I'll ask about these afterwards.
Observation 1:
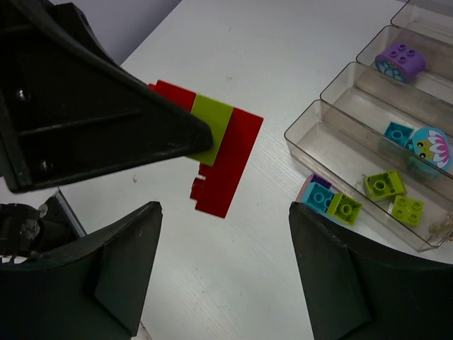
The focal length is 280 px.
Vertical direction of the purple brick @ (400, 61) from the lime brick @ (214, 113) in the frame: up
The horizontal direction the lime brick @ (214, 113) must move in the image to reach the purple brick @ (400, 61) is right.
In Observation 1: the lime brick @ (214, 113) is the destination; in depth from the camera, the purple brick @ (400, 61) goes closer
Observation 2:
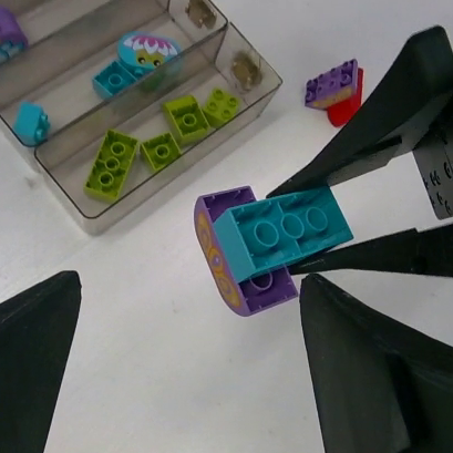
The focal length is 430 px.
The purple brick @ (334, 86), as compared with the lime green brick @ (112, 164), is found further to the right in the image.
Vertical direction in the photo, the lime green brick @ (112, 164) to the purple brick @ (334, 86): up.
